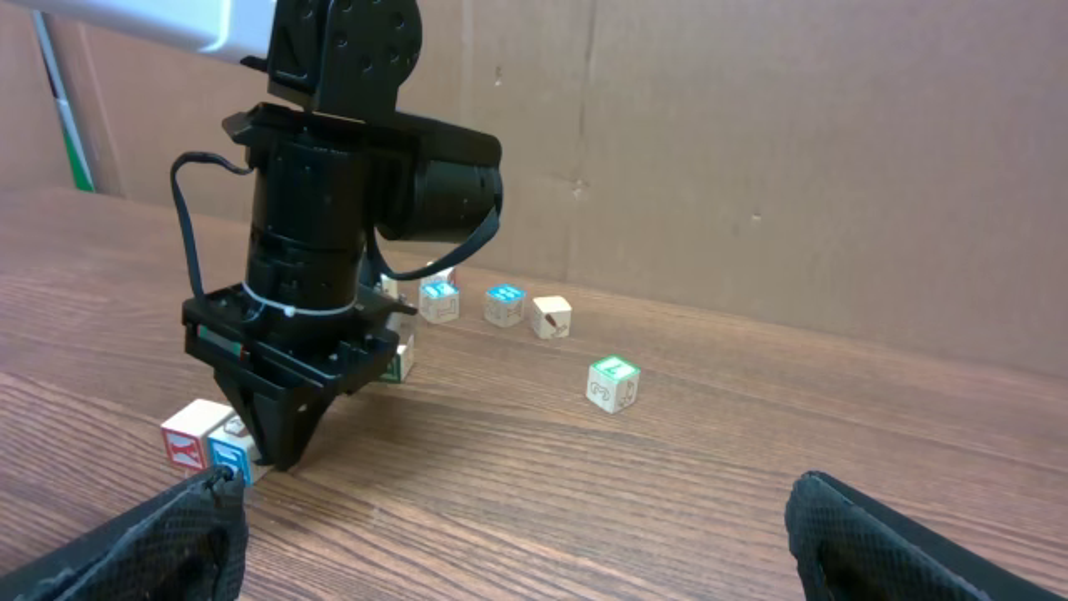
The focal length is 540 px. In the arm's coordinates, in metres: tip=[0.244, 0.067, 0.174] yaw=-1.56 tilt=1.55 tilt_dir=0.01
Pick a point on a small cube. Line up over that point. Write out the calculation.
Small cube: pixel (613, 374)
Spot straight below the gripper: below the image
Error right in the image ≈ 0.075 m
Error up in the image ≈ 0.281 m
Image right, in the arm's axes = (cos(yaw), sin(yaw)) = (cos(-1.56), sin(-1.56)) = (0.011, -1.000)
Image up, in the arm's axes = (-sin(yaw), cos(yaw)) = (1.000, 0.011)
Move = error right · image right + error up · image up = 0.075 · (0.011, -1.000) + 0.281 · (1.000, 0.011) = (0.282, -0.072) m
Goal = tip + move = (0.244, 0.067) + (0.282, -0.072) = (0.526, -0.005) m
Length of the move = √(0.282² + (-0.072)²) = 0.291 m
Lined up before the move (within 0.02 m)? 0.291 ≥ 0.02, so no
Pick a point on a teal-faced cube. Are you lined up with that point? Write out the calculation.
Teal-faced cube: pixel (439, 294)
Spot straight below the gripper: below the image
Error right in the image ≈ -0.079 m
Error up in the image ≈ 0.409 m
Image right, in the arm's axes = (cos(yaw), sin(yaw)) = (cos(-1.56), sin(-1.56)) = (0.011, -1.000)
Image up, in the arm's axes = (-sin(yaw), cos(yaw)) = (1.000, 0.011)
Move = error right · image right + error up · image up = -0.079 · (0.011, -1.000) + 0.409 · (1.000, 0.011) = (0.408, 0.083) m
Goal = tip + move = (0.244, 0.067) + (0.408, 0.083) = (0.652, 0.150) m
Length of the move = √(0.408² + 0.083²) = 0.416 m
Lined up (within 0.02 m)? 0.416 ≥ 0.02, so no
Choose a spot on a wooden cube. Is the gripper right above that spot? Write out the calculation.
Wooden cube: pixel (506, 299)
Spot straight below the gripper: below the image
Error right in the image ≈ -0.013 m
Error up in the image ≈ 0.408 m
Image right, in the arm's axes = (cos(yaw), sin(yaw)) = (cos(-1.56), sin(-1.56)) = (0.011, -1.000)
Image up, in the arm's axes = (-sin(yaw), cos(yaw)) = (1.000, 0.011)
Move = error right · image right + error up · image up = -0.013 · (0.011, -1.000) + 0.408 · (1.000, 0.011) = (0.408, 0.017) m
Goal = tip + move = (0.244, 0.067) + (0.408, 0.017) = (0.652, 0.084) m
Length of the move = √(0.408² + 0.017²) = 0.408 m
Lined up (within 0.02 m)? 0.408 ≥ 0.02, so no
